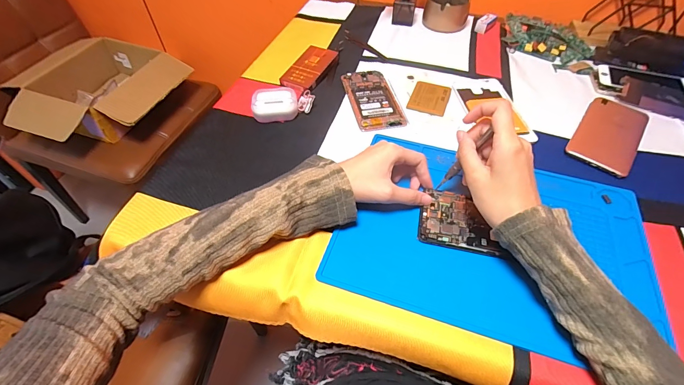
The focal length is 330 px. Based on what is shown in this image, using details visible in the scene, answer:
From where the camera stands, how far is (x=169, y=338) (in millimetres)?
583

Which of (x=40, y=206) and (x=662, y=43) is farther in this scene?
(x=662, y=43)

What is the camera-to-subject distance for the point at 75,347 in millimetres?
235

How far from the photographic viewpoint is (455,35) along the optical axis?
2.178ft

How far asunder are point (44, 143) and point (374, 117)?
92.1 centimetres

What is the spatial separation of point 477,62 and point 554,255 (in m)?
0.432

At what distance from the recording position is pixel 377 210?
0.379 meters

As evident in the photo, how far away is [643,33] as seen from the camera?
1.798ft

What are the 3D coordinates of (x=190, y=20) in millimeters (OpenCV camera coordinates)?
(-491, -556, 1074)

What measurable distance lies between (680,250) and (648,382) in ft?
0.662

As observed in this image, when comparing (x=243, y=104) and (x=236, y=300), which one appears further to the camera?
(x=243, y=104)

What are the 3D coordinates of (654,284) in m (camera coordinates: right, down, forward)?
(0.307, 0.090, 0.327)

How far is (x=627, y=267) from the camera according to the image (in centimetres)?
33.8

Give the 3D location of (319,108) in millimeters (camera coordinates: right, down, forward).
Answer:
(-33, -126, 500)

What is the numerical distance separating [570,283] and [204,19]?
1230mm

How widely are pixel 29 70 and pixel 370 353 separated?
1143 millimetres

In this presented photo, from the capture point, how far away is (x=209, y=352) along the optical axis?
1.940 ft

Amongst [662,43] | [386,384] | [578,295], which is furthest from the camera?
[662,43]

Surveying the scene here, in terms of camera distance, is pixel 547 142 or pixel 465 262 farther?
pixel 547 142

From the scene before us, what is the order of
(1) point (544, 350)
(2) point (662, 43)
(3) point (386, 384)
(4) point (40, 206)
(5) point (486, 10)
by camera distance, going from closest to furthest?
(1) point (544, 350)
(3) point (386, 384)
(4) point (40, 206)
(2) point (662, 43)
(5) point (486, 10)

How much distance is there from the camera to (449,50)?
0.623m

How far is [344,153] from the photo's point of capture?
0.447 m

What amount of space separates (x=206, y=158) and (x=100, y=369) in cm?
27.1
